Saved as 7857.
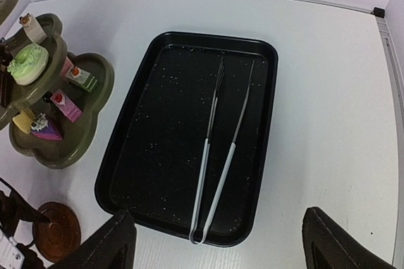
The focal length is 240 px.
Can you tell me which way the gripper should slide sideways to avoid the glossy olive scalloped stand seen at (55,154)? Right.
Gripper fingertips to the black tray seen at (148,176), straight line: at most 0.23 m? Nope.
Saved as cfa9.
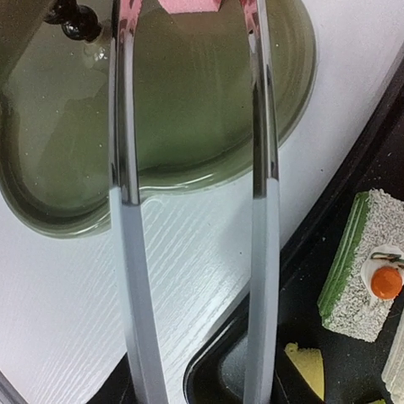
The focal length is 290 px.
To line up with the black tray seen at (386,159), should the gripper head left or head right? Right.
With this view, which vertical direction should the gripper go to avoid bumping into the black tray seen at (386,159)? Down.
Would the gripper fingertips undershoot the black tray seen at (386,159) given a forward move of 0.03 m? Yep.
